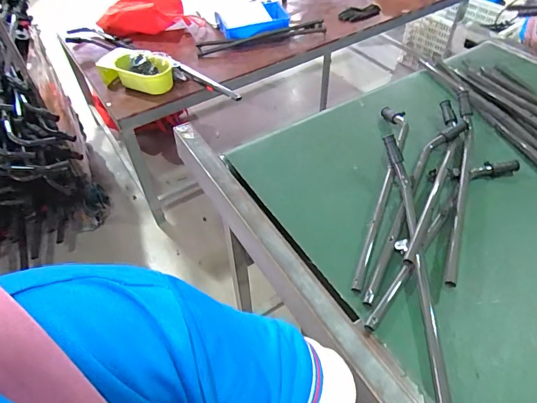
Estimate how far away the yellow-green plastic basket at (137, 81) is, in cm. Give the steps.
Edges: (95, 64), (173, 79)
True span ~ 31.1 cm
Span in the image = sqrt((173 - 95)**2 + (79 - 64)**2) = 79 px
Focal length ~ 390 px
Distance from the camera = focal length * true span / span in the image = 390 * 31.1 / 79 = 153.5 cm
